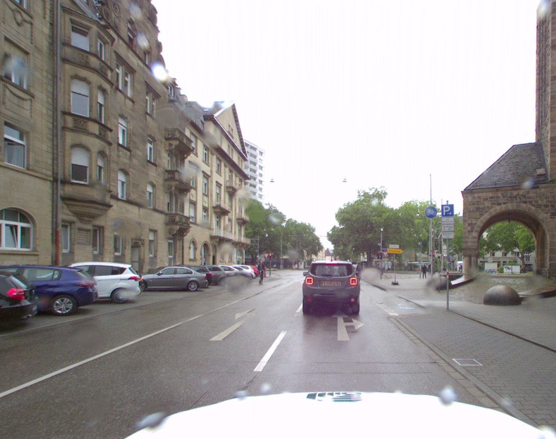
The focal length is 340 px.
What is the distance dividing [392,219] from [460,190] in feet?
177

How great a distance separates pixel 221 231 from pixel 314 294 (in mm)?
36657

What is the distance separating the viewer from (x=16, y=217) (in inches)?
702

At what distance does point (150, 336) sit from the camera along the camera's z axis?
25.4 ft

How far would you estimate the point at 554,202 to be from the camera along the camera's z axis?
65.4 feet

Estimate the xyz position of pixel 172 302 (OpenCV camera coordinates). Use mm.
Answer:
(-4429, 3599, 15004)

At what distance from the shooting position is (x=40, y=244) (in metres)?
18.2

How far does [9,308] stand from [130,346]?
12.4 feet

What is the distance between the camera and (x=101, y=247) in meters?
22.6

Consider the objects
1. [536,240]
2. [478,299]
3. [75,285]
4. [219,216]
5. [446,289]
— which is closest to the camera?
[75,285]

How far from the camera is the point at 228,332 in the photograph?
769cm

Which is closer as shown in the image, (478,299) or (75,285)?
(75,285)

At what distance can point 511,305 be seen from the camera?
1064 centimetres

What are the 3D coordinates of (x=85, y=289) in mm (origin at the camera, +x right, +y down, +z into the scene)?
(-5799, 2212, 11205)

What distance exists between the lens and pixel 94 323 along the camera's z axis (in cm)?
984

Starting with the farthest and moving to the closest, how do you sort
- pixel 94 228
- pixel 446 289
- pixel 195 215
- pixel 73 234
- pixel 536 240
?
1. pixel 195 215
2. pixel 536 240
3. pixel 94 228
4. pixel 73 234
5. pixel 446 289

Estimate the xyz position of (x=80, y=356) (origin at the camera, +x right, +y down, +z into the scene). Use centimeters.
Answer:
(-331, 234, 605)

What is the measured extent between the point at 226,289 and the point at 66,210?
9573mm

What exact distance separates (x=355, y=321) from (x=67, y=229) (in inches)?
702

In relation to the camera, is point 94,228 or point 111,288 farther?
point 94,228

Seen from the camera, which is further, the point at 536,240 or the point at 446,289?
the point at 536,240

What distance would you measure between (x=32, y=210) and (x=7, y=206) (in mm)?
1207

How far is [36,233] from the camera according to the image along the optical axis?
1817cm
